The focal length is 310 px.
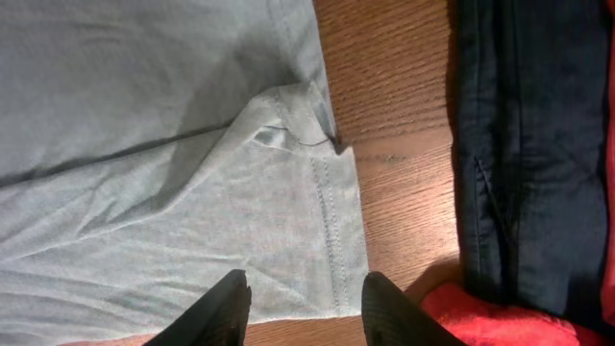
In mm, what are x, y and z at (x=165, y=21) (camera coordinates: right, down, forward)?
(-66, -72, 147)

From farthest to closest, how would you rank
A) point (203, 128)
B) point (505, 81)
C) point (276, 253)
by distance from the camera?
1. point (276, 253)
2. point (203, 128)
3. point (505, 81)

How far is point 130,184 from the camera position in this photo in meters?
0.173

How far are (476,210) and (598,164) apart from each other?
59 mm

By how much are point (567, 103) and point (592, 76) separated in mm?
15

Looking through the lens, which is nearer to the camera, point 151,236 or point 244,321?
point 244,321

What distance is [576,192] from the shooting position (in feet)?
0.497

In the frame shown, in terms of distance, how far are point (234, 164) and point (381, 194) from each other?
0.083m

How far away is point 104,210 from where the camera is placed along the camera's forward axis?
178 millimetres

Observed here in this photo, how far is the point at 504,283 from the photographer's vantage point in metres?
0.176

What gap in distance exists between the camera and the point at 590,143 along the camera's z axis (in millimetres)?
147

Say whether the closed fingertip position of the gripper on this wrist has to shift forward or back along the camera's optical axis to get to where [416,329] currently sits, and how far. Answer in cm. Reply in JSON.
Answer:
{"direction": "back", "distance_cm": 3.5}

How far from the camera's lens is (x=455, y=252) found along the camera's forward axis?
18.9 centimetres

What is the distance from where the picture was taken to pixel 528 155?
0.147m

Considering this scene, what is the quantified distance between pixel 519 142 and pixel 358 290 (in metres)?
0.122

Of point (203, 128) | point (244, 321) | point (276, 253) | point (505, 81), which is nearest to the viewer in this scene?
point (244, 321)

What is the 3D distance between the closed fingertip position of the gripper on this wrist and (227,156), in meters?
0.092

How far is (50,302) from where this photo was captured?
198mm

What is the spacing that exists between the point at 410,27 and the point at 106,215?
19.3 cm

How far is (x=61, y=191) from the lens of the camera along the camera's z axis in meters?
0.173

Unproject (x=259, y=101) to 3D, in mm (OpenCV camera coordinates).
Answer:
(-22, -35, 154)

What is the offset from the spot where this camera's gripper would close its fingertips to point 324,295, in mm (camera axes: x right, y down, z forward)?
(13, 44, 103)

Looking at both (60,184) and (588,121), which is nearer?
(588,121)

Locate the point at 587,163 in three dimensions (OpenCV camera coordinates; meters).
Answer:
(0.137, -0.004, 0.150)

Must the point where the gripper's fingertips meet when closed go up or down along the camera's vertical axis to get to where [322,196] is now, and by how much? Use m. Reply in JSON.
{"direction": "up", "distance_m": 0.021}

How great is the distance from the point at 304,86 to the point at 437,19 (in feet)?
0.231

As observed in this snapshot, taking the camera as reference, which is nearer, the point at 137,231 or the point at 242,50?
the point at 242,50
